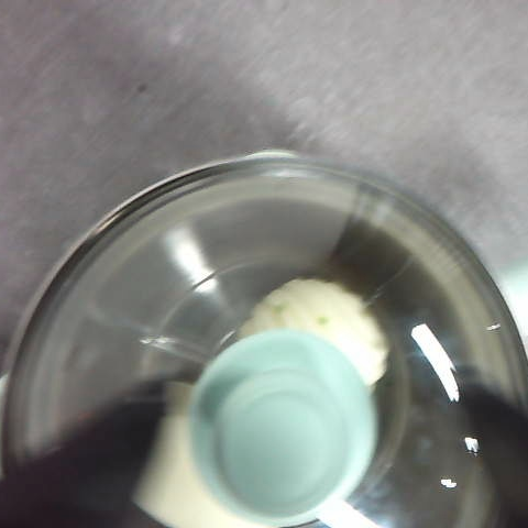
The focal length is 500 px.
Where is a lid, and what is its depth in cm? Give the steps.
Pixel: (242, 250)
Opposite edges: (16, 339), (521, 342)
Size in the image = sqrt((521 - 16)**2 + (342 - 339)**2) = 505 px
Real size ~ 14.9 cm
Depth = focal length * real size / size in the image = 500 * 14.9 / 505 = 14.8 cm
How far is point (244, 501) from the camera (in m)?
0.109
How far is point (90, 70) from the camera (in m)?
0.306
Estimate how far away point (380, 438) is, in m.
0.164
